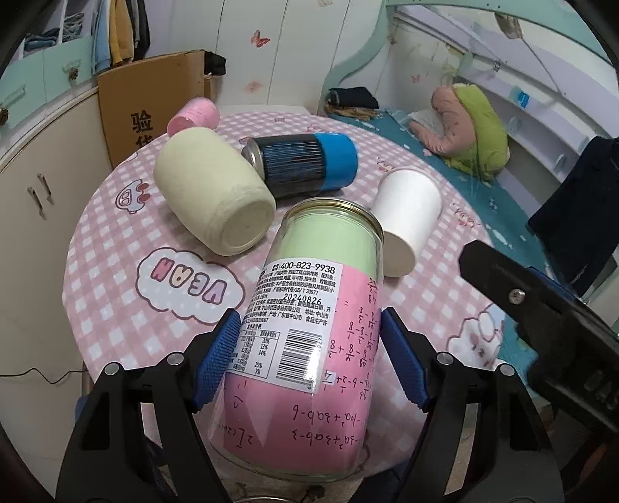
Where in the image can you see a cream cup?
(213, 194)

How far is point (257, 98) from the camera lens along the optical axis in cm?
137.3

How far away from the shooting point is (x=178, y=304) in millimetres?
152

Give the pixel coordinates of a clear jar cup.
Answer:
(310,329)

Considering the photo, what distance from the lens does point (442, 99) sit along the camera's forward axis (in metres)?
1.16

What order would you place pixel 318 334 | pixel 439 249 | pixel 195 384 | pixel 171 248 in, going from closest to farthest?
pixel 195 384 < pixel 318 334 < pixel 171 248 < pixel 439 249

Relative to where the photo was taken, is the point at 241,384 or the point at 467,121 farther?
the point at 467,121

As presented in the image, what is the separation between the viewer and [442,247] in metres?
0.24

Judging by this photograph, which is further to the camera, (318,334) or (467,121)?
(467,121)

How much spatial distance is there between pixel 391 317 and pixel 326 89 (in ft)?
5.70

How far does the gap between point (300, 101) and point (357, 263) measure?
171.7 centimetres

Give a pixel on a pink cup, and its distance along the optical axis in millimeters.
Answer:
(194, 116), 270 millimeters

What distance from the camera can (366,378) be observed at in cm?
9.3

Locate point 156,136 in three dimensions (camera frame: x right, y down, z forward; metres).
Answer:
(-0.658, -0.479, 0.778)

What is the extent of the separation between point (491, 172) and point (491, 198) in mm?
217

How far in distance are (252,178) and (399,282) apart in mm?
151

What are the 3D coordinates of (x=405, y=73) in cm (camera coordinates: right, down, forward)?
(74.0, -136.1, 136.1)

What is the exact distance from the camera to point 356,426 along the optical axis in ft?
0.26

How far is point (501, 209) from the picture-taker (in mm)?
1027

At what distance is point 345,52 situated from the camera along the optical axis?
1.21m
